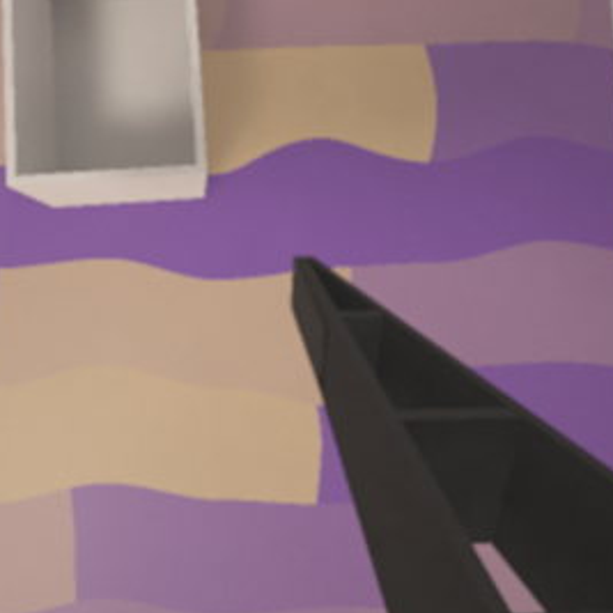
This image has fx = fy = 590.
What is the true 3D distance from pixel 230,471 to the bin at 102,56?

~18.7 centimeters

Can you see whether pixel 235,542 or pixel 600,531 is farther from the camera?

Pixel 235,542

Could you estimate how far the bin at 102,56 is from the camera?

~23.3 centimeters

